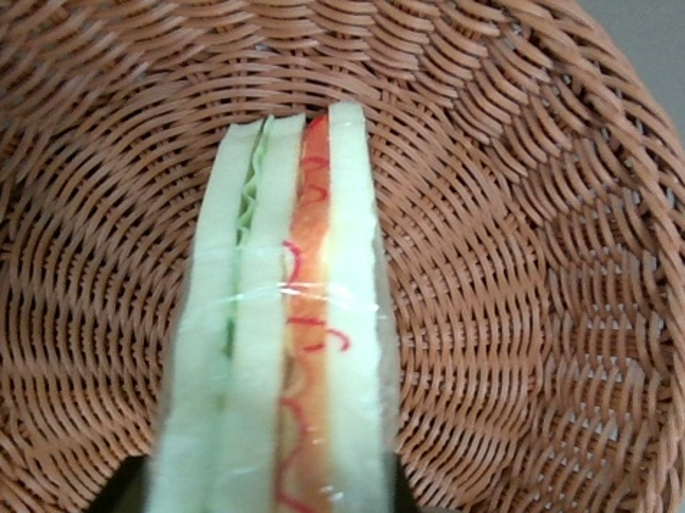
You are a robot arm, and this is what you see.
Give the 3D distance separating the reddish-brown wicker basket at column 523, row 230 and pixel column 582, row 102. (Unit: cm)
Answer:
5.5 cm
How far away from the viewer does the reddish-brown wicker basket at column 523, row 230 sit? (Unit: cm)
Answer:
21.3 cm
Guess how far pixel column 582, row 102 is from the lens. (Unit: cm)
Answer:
17.3 cm
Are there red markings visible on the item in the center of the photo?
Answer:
Yes, there are.
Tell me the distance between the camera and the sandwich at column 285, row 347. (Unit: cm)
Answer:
12.7 cm
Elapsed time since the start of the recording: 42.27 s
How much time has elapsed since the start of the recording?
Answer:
The elapsed time is 42.27 s.
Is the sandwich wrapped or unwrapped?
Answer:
Wrapped in clear plastic
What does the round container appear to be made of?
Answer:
It appears to be made of woven wicker or a similar material.
